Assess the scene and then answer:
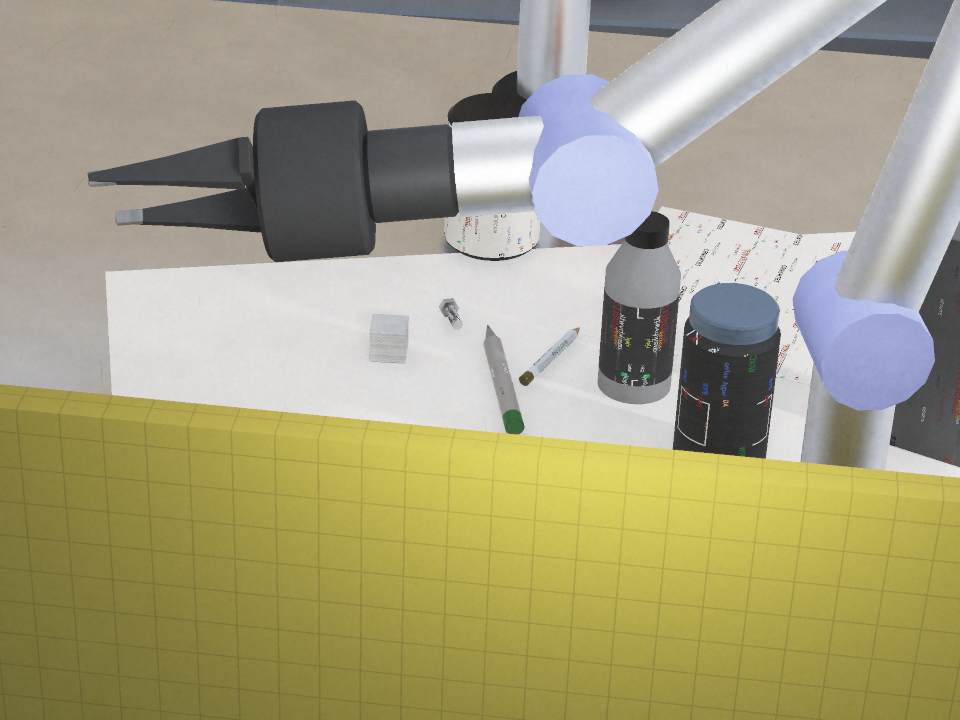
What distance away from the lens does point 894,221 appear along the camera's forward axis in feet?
4.28

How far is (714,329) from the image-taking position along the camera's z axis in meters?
1.46

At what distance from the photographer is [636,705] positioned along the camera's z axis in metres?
1.15

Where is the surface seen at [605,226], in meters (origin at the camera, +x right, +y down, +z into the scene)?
(0.067, -0.071, 1.231)

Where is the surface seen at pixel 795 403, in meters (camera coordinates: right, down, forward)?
(0.221, 0.030, 1.608)

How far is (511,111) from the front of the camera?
173.1 centimetres

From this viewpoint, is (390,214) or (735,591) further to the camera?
(390,214)

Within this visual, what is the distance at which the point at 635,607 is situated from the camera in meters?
1.12

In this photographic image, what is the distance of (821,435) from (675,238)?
1.446ft

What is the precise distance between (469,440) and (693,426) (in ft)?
1.41

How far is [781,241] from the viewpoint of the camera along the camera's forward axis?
1801 mm

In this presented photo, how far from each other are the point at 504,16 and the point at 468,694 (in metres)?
1.72

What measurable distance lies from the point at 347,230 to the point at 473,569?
211mm

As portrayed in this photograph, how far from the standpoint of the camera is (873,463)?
139.1 centimetres

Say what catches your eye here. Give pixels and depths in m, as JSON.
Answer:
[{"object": "marker", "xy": [503, 383], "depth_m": 1.593}, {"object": "pencil", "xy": [548, 357], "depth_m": 1.634}]

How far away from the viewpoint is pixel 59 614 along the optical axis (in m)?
1.17

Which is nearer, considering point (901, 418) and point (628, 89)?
point (628, 89)

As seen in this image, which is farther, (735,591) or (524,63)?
(524,63)
